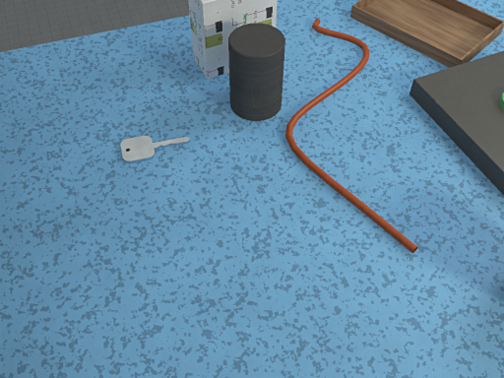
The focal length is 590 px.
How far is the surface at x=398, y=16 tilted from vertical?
90°.
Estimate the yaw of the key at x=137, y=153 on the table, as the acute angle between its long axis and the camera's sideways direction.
15°.
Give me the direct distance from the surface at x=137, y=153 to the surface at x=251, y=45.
0.135 m.
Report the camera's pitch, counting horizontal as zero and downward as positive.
50°.
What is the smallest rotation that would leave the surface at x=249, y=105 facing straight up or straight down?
90°.
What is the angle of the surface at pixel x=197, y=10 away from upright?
0°.
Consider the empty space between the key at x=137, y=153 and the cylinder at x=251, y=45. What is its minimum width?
0.053 m.
